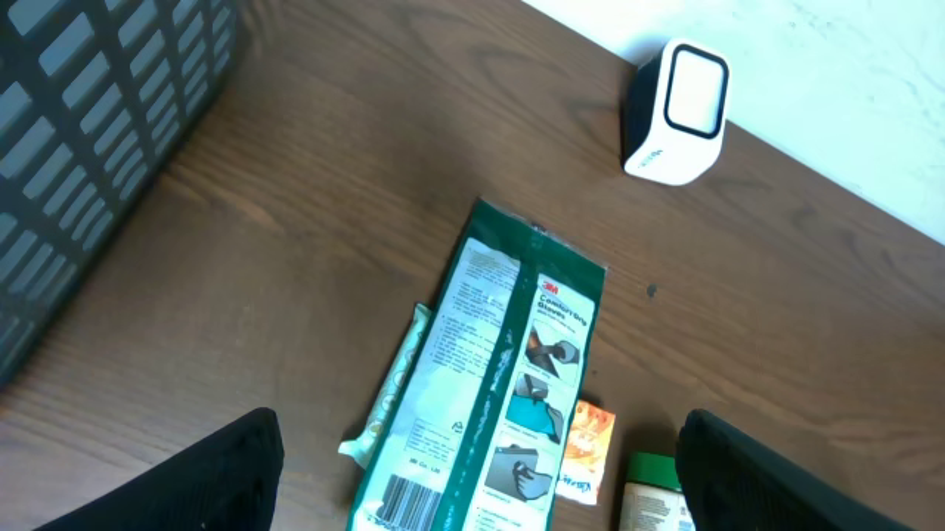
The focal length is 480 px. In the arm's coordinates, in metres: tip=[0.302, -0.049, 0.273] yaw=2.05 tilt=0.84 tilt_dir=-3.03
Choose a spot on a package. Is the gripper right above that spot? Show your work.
Package: at (464, 466)
Spot straight below the gripper: (325, 423)
Offset right in the picture ≈ 0.091 m
Offset up in the picture ≈ -0.027 m
Picture right, in the arm's axes = (cos(yaw), sin(yaw)) = (cos(2.05), sin(2.05)) = (-0.461, 0.887)
Picture up, in the arm's axes = (-sin(yaw), cos(yaw)) = (-0.887, -0.461)
Move = offset right × picture right + offset up × picture up = 0.091 × (-0.461, 0.887) + (-0.027) × (-0.887, -0.461) = (-0.018, 0.093) m
Target = tip + move = (0.302, -0.049) + (-0.018, 0.093) = (0.284, 0.044) m
Distance to move = √((-0.018)² + 0.093²) = 0.095 m
Lined up (within 0.02 m)? 0.095 ≥ 0.02, so no
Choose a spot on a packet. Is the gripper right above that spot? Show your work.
Packet: at (592, 427)
Spot straight below the gripper: (325, 423)
Offset right in the picture ≈ 0.208 m
Offset up in the picture ≈ -0.001 m
Picture right, in the arm's axes = (cos(yaw), sin(yaw)) = (cos(2.05), sin(2.05)) = (-0.461, 0.887)
Picture up, in the arm's axes = (-sin(yaw), cos(yaw)) = (-0.887, -0.461)
Move = offset right × picture right + offset up × picture up = 0.208 × (-0.461, 0.887) + (-0.001) × (-0.887, -0.461) = (-0.095, 0.185) m
Target = tip + move = (0.302, -0.049) + (-0.095, 0.185) = (0.207, 0.136) m
Distance to move = √((-0.095)² + 0.185²) = 0.208 m
Lined up (within 0.02 m)? 0.208 ≥ 0.02, so no
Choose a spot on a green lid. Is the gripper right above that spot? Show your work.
Green lid: at (651, 469)
Spot straight below the gripper: (325, 423)
Offset right in the picture ≈ 0.250 m
Offset up in the picture ≈ -0.033 m
Picture right, in the arm's axes = (cos(yaw), sin(yaw)) = (cos(2.05), sin(2.05)) = (-0.461, 0.887)
Picture up, in the arm's axes = (-sin(yaw), cos(yaw)) = (-0.887, -0.461)
Move = offset right × picture right + offset up × picture up = 0.250 × (-0.461, 0.887) + (-0.033) × (-0.887, -0.461) = (-0.086, 0.237) m
Target = tip + move = (0.302, -0.049) + (-0.086, 0.237) = (0.216, 0.188) m
Distance to move = √((-0.086)² + 0.237²) = 0.252 m
Lined up (within 0.02 m)? 0.252 ≥ 0.02, so no
